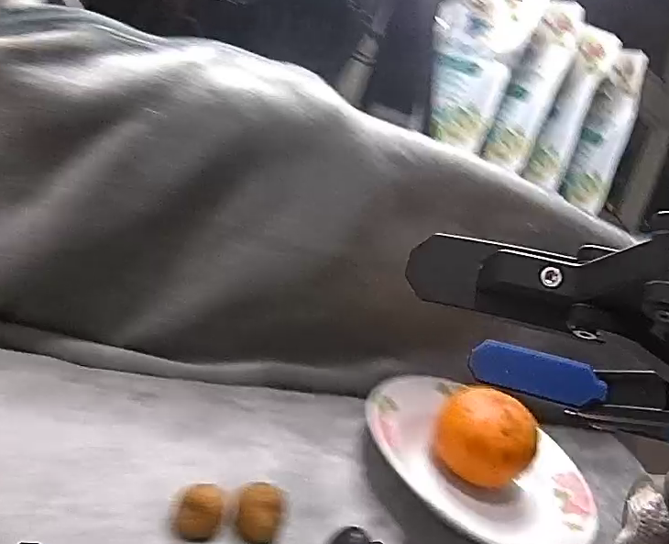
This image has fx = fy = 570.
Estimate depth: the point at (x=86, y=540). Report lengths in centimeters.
Around 21.0 centimeters.

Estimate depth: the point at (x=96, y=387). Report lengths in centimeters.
Around 31.5 centimeters.

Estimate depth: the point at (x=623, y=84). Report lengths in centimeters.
Around 60.4 centimeters.

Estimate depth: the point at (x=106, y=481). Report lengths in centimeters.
Around 24.8 centimeters.

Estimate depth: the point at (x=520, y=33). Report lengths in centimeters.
Around 52.9 centimeters.

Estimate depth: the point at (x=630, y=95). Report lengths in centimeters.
Around 59.7 centimeters.

